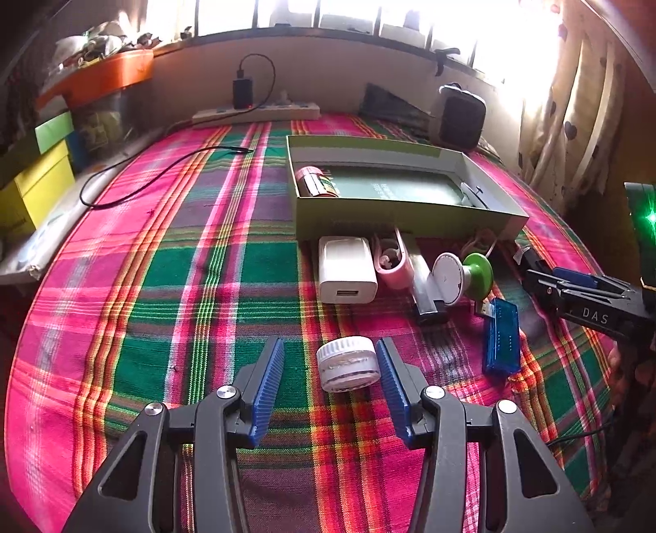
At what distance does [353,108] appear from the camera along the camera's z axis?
0.508 m

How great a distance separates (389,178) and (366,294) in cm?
18.0

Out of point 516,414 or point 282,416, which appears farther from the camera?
point 282,416

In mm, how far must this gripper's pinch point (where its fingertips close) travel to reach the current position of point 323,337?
5

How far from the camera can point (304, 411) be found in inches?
4.22

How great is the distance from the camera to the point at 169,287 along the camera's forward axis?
14.4 centimetres

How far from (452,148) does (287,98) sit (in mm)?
351

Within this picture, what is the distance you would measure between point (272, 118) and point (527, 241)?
470 mm

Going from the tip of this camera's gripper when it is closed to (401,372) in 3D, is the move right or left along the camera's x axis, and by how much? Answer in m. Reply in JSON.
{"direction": "right", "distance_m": 0.028}

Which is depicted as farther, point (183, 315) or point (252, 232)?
point (252, 232)

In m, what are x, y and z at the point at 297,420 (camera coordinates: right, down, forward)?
(-0.014, 0.066, 0.104)

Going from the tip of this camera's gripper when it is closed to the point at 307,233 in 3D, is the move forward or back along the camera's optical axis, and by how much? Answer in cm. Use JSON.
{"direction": "forward", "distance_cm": 4.6}

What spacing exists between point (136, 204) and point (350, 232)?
226 mm

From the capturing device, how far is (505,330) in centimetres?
12.9

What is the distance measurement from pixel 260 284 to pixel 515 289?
206 millimetres

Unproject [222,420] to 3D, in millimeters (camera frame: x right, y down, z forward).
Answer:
(-31, 42, 62)

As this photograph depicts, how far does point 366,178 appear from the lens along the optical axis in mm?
258

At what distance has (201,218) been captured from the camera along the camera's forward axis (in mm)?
193

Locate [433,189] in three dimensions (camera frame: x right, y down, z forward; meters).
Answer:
(0.123, -0.104, 0.264)

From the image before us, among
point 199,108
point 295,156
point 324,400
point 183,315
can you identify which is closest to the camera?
point 324,400

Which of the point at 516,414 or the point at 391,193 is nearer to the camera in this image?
the point at 516,414

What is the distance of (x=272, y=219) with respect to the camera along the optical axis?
0.196 m

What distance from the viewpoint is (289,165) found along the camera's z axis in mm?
191

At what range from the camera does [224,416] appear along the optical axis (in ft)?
0.214

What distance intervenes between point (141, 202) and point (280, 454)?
26.4cm

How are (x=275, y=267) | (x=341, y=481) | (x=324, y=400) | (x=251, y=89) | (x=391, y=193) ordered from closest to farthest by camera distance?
1. (x=341, y=481)
2. (x=324, y=400)
3. (x=275, y=267)
4. (x=391, y=193)
5. (x=251, y=89)

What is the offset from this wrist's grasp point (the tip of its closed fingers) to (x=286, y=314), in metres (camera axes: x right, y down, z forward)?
(-0.023, -0.014, 0.011)
